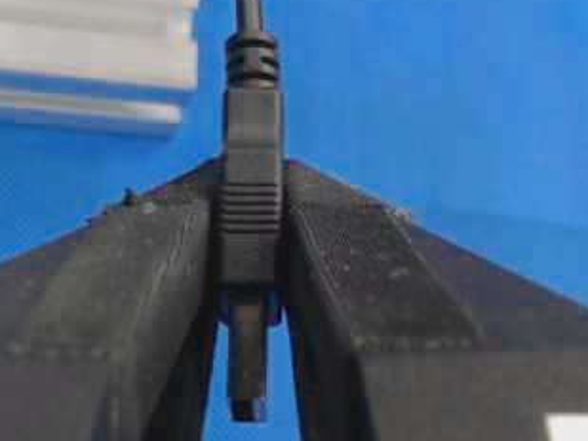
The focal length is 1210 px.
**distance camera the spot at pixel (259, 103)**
15cm.

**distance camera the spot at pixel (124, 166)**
26cm.

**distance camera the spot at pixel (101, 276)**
10cm.

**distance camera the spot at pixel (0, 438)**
7cm.

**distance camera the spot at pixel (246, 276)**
14cm.

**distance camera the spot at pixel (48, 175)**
26cm.

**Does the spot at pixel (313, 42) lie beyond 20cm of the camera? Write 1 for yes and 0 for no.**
1

